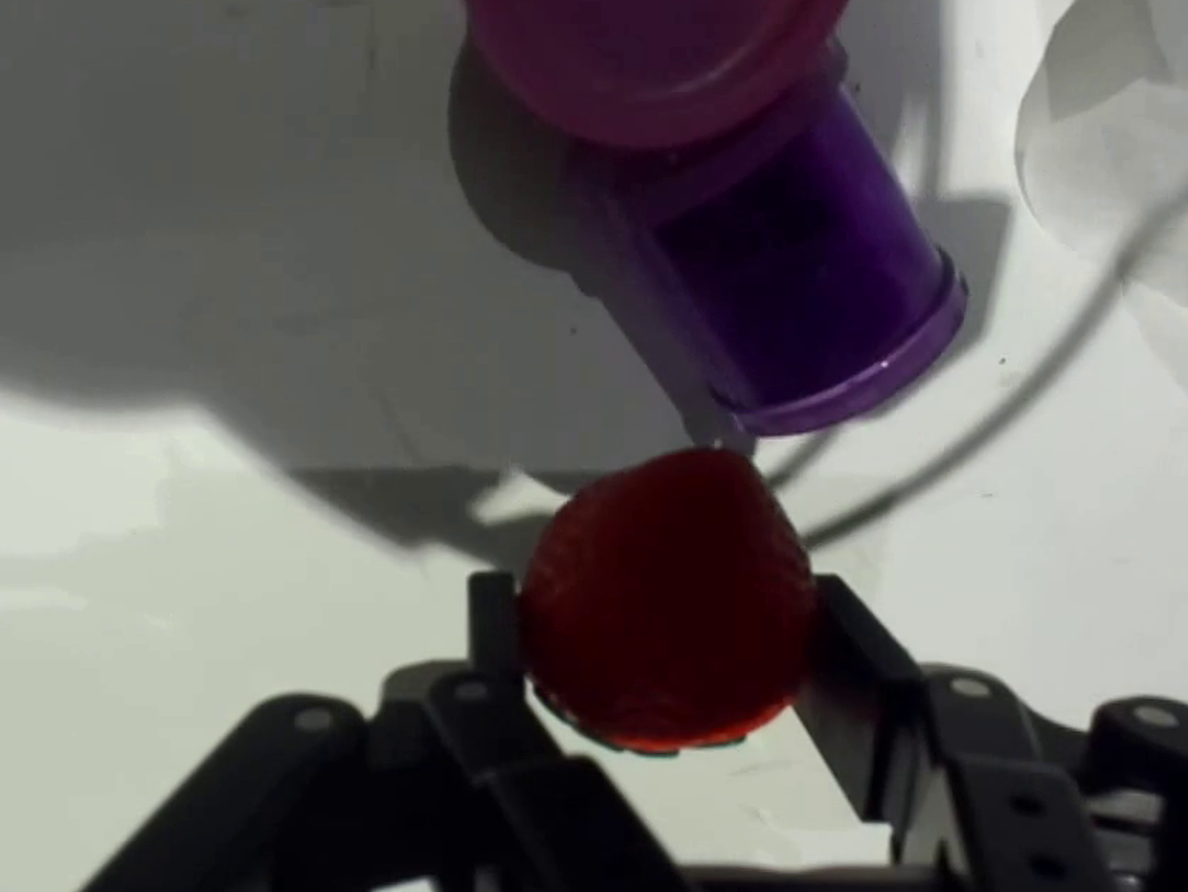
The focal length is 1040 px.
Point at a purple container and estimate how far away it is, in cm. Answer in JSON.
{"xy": [801, 285], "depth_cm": 16.3}
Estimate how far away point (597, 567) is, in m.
0.147
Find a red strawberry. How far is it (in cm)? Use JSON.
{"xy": [669, 593], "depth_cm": 14.3}
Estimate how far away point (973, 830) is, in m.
0.093
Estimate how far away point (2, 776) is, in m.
0.242
